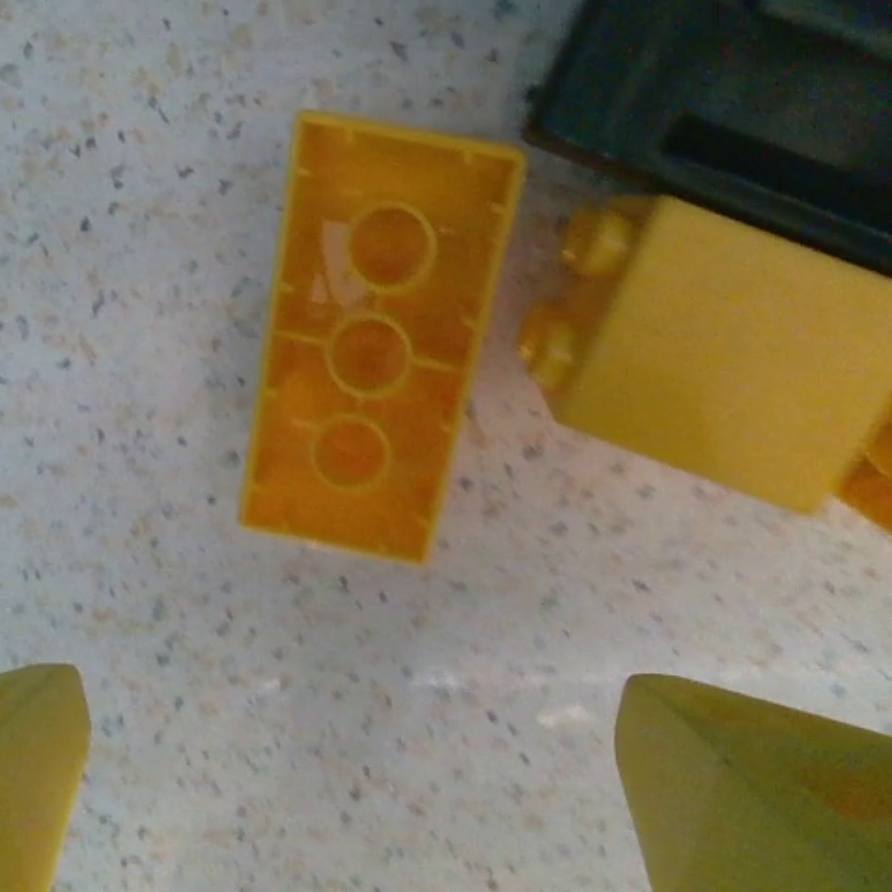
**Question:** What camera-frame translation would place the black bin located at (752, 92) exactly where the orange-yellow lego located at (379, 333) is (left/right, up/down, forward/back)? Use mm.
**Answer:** Left by 39 millimeters, down by 21 millimeters, forward by 33 millimeters

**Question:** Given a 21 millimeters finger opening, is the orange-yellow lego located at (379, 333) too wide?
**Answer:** Yes

